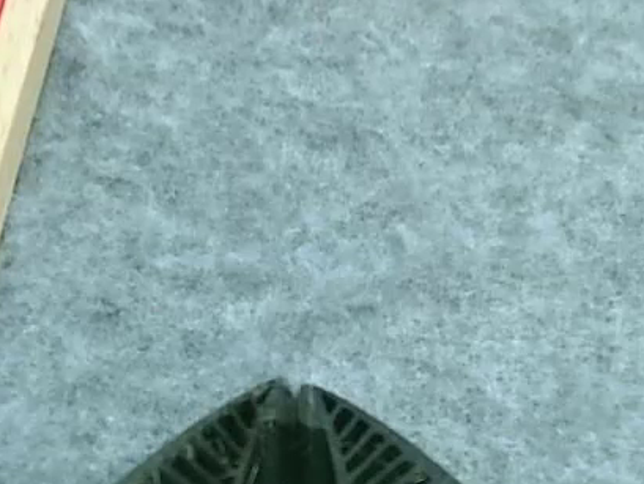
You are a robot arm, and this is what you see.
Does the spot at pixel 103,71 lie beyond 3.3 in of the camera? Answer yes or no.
Yes.

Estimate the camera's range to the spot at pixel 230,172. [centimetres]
~16.4 cm.

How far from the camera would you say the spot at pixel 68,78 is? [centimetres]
~17.2 cm.

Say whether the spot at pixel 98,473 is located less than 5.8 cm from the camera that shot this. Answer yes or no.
No.

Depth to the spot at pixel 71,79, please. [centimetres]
~17.2 cm.

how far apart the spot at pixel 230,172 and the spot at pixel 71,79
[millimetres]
~45 mm.

